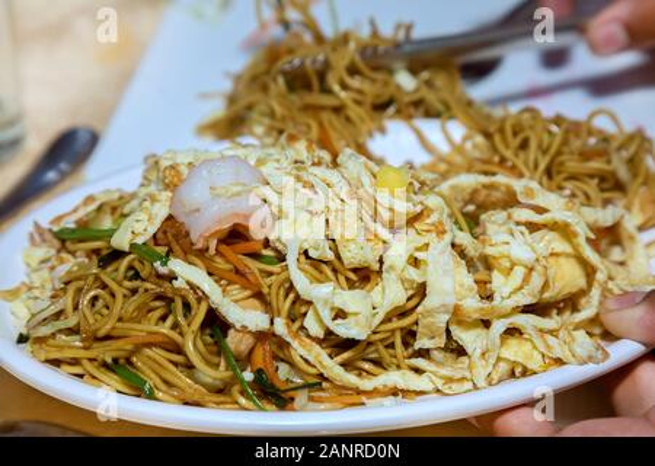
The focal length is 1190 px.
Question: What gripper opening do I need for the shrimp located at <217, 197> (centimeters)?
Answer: 3.4 cm

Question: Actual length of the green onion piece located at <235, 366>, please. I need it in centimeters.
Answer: 3.6 cm

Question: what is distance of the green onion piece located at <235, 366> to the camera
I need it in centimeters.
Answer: 43.6 cm

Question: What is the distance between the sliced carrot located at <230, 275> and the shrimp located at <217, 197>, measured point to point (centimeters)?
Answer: 3.0 cm

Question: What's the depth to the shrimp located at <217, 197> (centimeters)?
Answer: 44.3 cm

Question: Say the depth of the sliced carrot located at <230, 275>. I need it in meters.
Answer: 0.446 m

